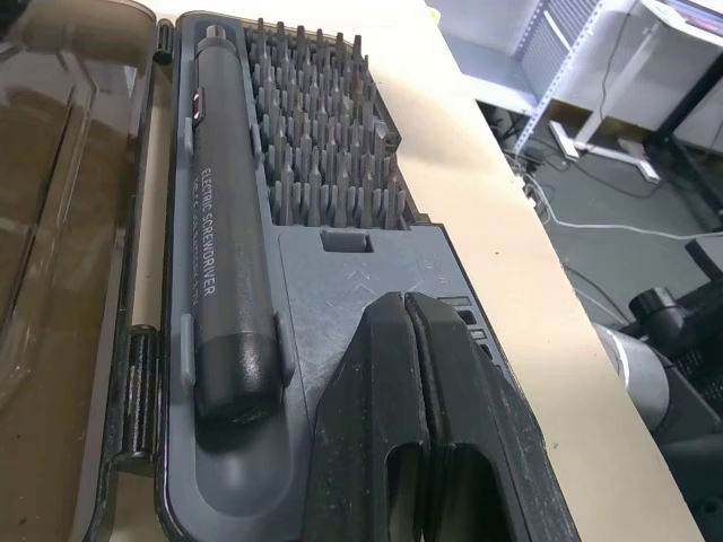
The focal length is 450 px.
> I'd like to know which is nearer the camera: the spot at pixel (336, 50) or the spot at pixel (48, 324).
The spot at pixel (48, 324), I think.
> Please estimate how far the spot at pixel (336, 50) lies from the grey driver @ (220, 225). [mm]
Best guess: 135 mm.
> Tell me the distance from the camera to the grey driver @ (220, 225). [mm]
Estimated at 102 mm.
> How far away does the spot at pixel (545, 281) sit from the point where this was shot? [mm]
Close to 164 mm.
